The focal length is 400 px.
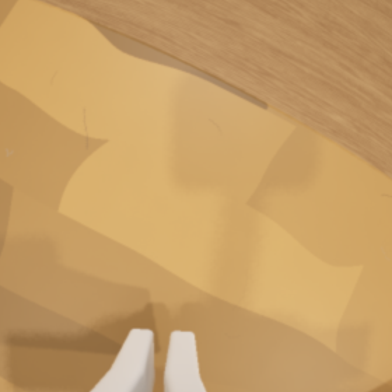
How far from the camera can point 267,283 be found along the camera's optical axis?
0.143 meters

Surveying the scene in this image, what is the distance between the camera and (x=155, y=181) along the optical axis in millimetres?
143

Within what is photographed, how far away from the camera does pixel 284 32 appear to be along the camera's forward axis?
952 millimetres

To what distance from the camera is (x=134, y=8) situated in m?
0.908

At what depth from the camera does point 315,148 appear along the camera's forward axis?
152mm

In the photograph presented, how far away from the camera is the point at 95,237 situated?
0.451ft

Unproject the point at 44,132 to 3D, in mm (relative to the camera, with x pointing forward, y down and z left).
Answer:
(139, -24, 56)

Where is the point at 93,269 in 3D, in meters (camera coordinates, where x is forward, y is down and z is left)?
(0.136, 0.025, 0.036)

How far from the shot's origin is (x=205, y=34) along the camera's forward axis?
922 mm

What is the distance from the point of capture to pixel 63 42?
0.145 m

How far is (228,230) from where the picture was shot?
0.472 ft
